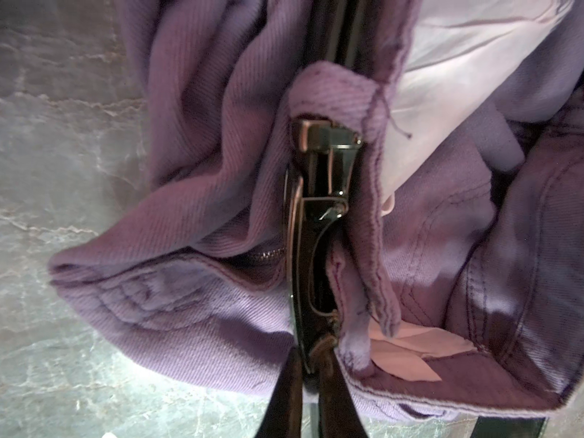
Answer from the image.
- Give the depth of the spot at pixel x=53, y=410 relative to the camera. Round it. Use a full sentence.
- From the lens, the spot at pixel x=53, y=410 is about 12 cm away.
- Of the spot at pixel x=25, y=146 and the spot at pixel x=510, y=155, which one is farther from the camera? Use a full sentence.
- Depth comparison of the spot at pixel x=510, y=155 and the spot at pixel x=25, y=146: the farther is the spot at pixel x=510, y=155.
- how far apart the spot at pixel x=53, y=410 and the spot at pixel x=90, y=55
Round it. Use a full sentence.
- The spot at pixel x=53, y=410 and the spot at pixel x=90, y=55 sit about 15 cm from each other.
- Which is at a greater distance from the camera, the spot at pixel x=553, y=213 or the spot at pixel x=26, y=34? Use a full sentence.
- Out of the spot at pixel x=553, y=213 and the spot at pixel x=26, y=34, the one further from the camera is the spot at pixel x=553, y=213.
